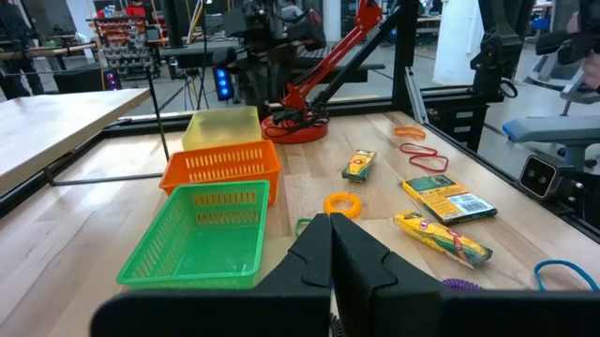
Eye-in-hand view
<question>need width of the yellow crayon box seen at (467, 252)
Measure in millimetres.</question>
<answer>26 millimetres</answer>
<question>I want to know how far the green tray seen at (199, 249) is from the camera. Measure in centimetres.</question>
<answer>35 centimetres</answer>
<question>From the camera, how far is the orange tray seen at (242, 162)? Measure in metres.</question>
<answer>0.48 metres</answer>
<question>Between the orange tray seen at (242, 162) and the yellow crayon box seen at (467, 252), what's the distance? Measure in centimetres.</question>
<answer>33 centimetres</answer>
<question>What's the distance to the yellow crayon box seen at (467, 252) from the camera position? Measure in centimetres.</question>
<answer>29 centimetres</answer>
